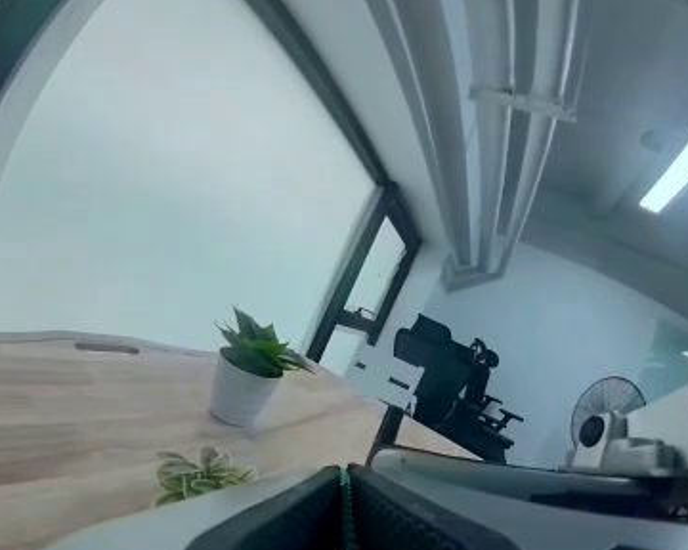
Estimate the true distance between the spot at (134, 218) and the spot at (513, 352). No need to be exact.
3.3m
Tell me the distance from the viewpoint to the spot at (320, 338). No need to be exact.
1.7m
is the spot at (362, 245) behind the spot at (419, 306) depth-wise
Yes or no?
No
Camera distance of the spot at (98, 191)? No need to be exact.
0.6m
